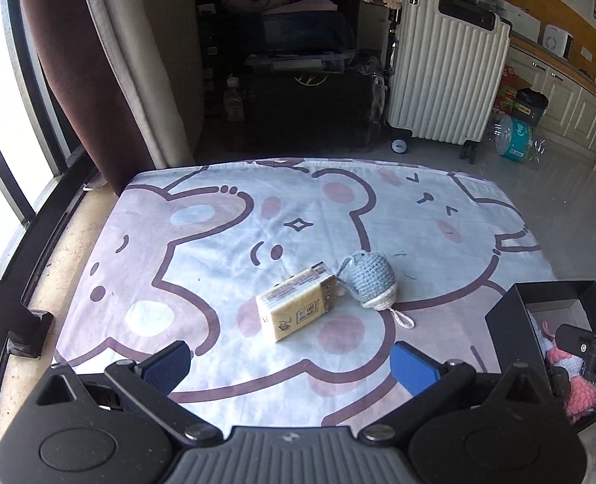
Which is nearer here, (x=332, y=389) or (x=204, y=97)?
(x=332, y=389)

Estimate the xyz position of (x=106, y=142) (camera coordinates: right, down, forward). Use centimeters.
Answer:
(-30.8, -17.1, 40.5)

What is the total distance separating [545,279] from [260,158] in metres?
0.73

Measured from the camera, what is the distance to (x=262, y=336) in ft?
0.96

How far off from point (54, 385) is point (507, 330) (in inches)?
14.53

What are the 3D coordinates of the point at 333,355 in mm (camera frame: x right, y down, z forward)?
(35, 110, 280)

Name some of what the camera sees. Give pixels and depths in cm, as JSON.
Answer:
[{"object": "yellow tissue pack", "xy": [297, 305], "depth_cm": 26.6}, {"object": "blue-and-white crocheted toy", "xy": [368, 280], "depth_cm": 29.1}, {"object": "cartoon-print cloth", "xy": [251, 221], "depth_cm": 40.9}, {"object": "curtain", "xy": [88, 79], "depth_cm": 30.5}]

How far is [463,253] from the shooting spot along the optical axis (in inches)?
15.00

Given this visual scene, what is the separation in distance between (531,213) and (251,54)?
3.190 ft

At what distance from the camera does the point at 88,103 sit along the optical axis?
332 millimetres

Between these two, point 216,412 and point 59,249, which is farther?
point 59,249

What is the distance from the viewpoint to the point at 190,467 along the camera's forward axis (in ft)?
0.14

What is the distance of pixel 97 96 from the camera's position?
0.33 m

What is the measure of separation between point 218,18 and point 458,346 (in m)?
1.08

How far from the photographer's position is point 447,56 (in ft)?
2.19

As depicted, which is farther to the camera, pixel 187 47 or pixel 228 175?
pixel 187 47

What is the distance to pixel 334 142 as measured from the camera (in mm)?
826

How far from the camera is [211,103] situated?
0.83 m
